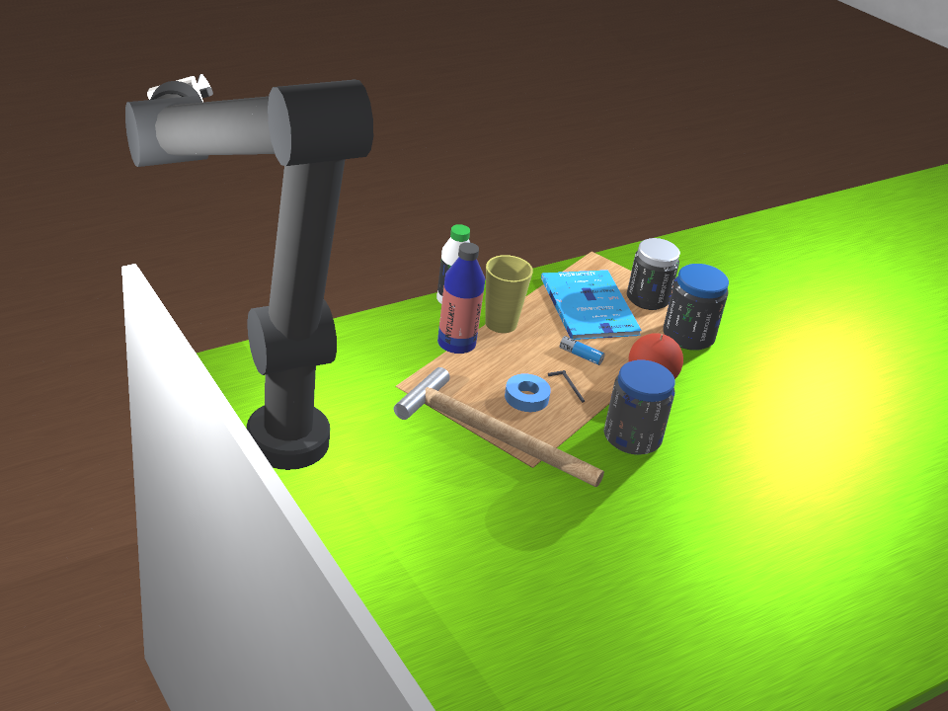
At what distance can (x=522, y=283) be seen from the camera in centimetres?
206.3

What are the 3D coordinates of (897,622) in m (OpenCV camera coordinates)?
(0.545, 0.344, 1.725)

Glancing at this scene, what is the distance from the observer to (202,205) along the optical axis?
11.642 ft

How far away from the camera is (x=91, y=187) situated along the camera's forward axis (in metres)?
3.56

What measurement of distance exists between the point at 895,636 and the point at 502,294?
30.01 inches

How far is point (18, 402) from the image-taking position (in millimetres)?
2856

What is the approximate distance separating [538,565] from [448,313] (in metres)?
0.46

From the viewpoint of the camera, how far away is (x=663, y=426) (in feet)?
6.26

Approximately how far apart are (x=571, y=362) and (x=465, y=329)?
17.7 centimetres

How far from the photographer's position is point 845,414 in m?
2.06

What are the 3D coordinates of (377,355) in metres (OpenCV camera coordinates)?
(-0.147, -0.001, 2.047)

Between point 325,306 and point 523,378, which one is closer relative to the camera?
point 325,306

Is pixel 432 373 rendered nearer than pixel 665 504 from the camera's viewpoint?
No

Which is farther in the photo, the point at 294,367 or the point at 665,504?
the point at 665,504

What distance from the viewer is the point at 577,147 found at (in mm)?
4037

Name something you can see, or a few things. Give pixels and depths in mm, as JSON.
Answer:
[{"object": "cup", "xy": [506, 291], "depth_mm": 2065}, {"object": "jar", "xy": [653, 274], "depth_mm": 2172}]

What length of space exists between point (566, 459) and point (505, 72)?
2744 mm

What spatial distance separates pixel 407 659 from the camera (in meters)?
1.59
